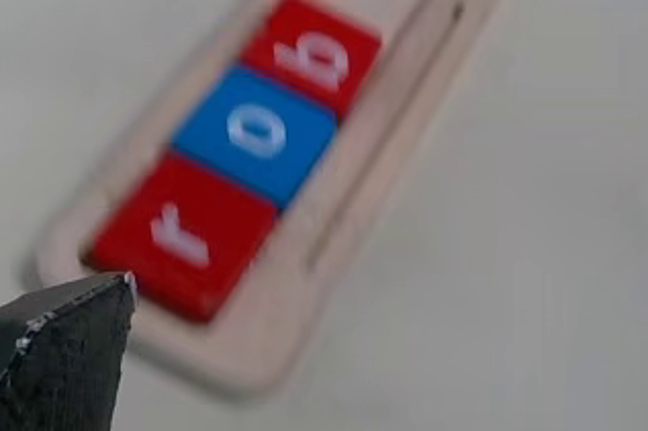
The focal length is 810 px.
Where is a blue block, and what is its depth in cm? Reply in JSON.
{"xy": [258, 133], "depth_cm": 19.7}
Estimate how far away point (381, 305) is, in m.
0.186
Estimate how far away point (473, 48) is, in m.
0.236
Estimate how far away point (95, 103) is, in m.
0.192
